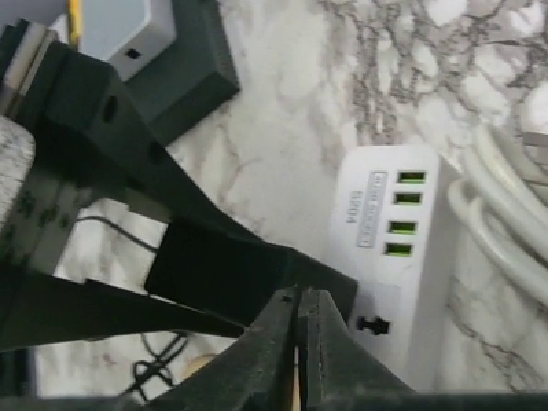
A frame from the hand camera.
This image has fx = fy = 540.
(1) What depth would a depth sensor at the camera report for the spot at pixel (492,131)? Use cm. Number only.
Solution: 21
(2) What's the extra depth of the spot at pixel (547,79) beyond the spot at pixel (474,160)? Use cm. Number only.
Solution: 4
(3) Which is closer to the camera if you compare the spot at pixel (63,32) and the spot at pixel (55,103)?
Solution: spot at pixel (55,103)
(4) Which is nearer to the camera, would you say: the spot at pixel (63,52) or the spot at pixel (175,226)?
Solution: spot at pixel (63,52)
